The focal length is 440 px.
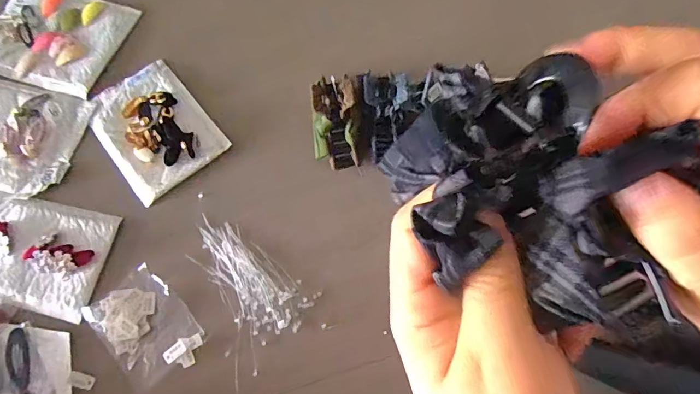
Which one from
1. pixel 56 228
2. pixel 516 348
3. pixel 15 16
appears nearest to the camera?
pixel 516 348

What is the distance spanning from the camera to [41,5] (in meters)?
0.640

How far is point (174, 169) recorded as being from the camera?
533mm

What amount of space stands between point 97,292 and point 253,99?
0.975ft

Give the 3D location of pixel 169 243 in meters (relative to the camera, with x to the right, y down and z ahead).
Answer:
(-0.212, 0.055, 0.504)

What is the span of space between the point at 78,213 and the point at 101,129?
11.6cm

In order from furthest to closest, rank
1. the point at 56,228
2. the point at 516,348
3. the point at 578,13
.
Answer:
the point at 578,13 > the point at 56,228 > the point at 516,348

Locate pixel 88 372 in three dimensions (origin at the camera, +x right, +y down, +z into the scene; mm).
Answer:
(-279, 187, 451)

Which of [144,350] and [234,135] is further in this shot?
[234,135]

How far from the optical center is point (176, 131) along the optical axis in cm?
54.8

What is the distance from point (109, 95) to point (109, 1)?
0.519ft

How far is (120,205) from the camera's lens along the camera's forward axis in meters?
0.522

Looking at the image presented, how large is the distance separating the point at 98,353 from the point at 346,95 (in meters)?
0.388

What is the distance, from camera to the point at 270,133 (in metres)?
0.562

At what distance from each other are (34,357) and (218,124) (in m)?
0.329

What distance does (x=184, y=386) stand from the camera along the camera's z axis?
0.444 m

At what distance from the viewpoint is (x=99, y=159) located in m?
0.552

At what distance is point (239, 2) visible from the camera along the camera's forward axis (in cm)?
62.7

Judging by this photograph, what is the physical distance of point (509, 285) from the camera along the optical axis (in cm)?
14.2

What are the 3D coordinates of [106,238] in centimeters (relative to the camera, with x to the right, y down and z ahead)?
(-28.6, 4.9, 50.3)

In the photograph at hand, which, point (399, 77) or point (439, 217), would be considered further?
point (399, 77)

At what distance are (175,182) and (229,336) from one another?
19.8cm
